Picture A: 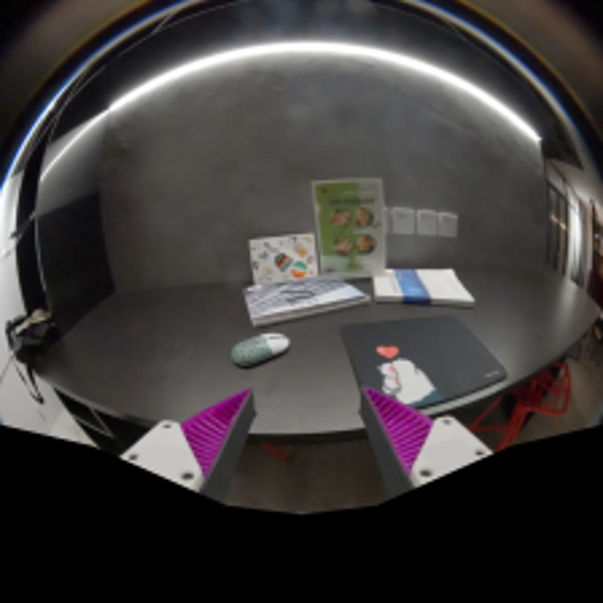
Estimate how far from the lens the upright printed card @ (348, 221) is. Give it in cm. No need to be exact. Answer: About 68cm from the camera.
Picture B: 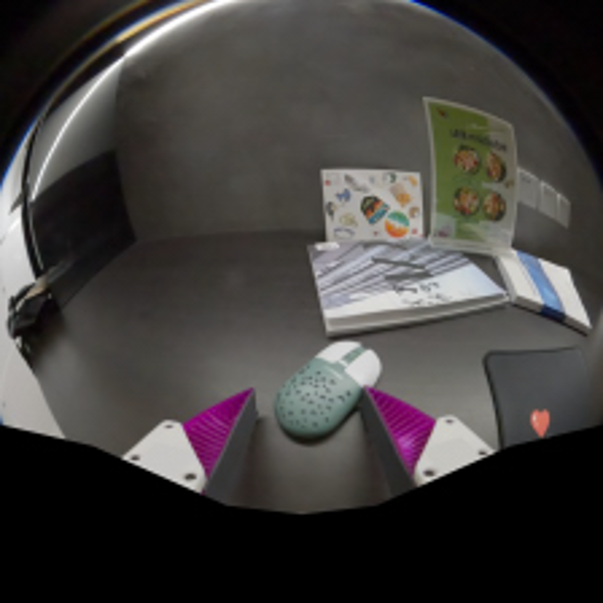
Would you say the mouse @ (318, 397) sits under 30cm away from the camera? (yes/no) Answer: Yes
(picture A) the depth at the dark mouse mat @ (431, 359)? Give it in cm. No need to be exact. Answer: Around 37cm.
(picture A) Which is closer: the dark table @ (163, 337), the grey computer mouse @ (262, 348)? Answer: the grey computer mouse
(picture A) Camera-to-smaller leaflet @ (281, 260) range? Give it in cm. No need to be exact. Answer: Somewhere near 75cm.
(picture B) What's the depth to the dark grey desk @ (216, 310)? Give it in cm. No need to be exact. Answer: Maybe 32cm.
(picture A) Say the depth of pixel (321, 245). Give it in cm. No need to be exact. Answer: Pixel (321, 245) sits about 71cm away.
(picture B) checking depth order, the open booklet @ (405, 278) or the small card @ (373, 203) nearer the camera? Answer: The open booklet is the nearer one.
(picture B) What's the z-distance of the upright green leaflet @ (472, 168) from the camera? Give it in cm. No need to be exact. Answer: Roughly 29cm from the viewpoint.
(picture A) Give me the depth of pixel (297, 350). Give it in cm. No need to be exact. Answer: 43cm or so.
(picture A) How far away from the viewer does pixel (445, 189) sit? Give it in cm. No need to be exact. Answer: Approximately 69cm.
